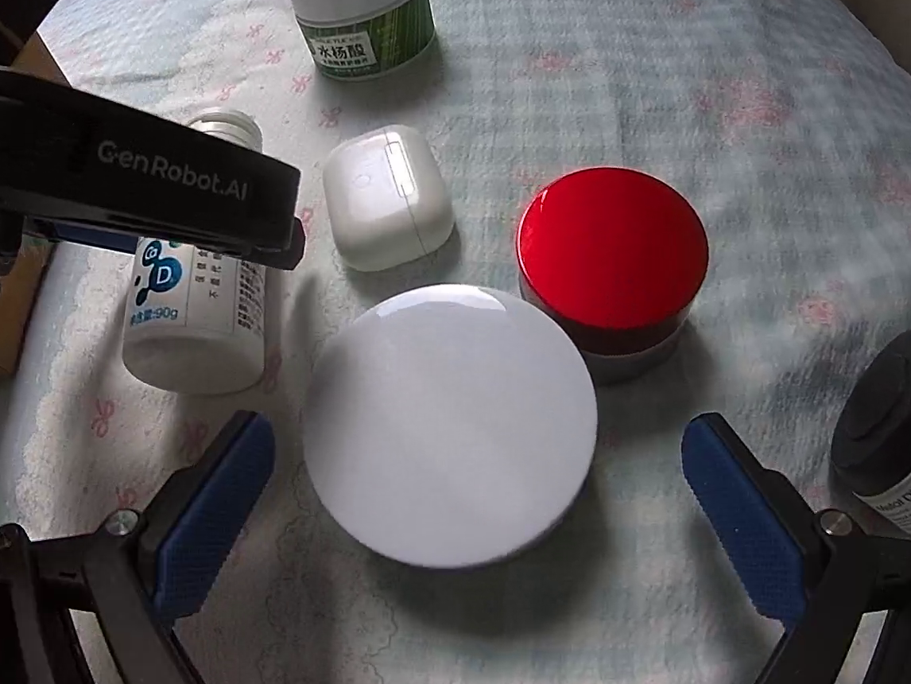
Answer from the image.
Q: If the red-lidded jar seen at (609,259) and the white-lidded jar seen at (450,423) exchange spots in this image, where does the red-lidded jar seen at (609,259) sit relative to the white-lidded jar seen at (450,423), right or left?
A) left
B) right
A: A)
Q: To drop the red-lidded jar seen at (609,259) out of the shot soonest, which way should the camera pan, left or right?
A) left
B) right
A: A)
